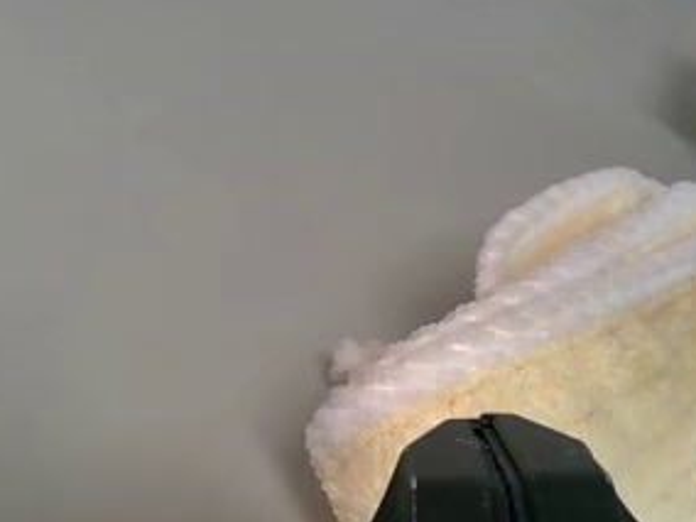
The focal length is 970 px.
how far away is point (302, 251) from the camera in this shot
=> In camera coordinates, point (302, 251) has a depth of 25.5 centimeters.
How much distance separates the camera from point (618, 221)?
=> Point (618, 221) appears at a camera distance of 23.4 centimeters.
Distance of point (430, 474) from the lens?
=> Point (430, 474) sits 7.7 centimeters from the camera.
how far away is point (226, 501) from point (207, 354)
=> The actual distance between point (207, 354) and point (226, 501) is close to 4.1 centimeters.
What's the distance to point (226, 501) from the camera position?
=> The camera's distance to point (226, 501) comes out to 18.2 centimeters.
